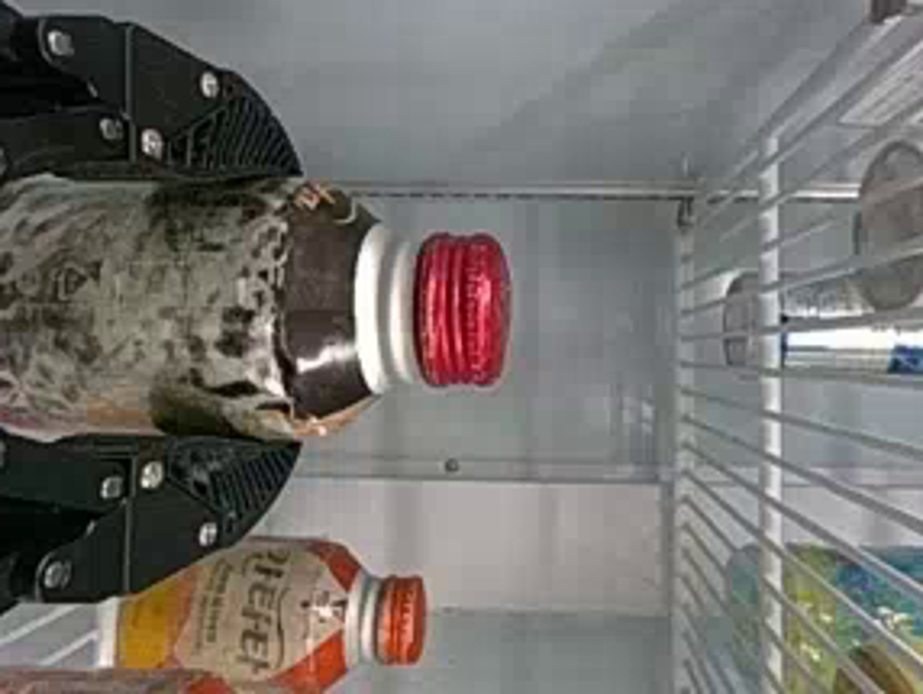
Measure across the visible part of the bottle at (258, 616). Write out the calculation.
Actual span ≈ 12.9 cm
Edges: (121, 616), (424, 616)
Span in pixels = 424 - 121 = 303 px
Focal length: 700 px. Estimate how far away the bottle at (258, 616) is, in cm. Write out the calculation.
Distance from the camera = focal length · actual span / span in pixels = 700 · 12.9 / 303 = 29.8 cm
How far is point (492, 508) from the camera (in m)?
0.460
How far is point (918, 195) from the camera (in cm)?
17.6
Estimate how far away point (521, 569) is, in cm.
45.6
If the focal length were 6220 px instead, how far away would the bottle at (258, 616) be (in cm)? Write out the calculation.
Distance from the camera = focal length · actual span / span in pixels = 6220 · 12.9 / 303 = 264.8 cm
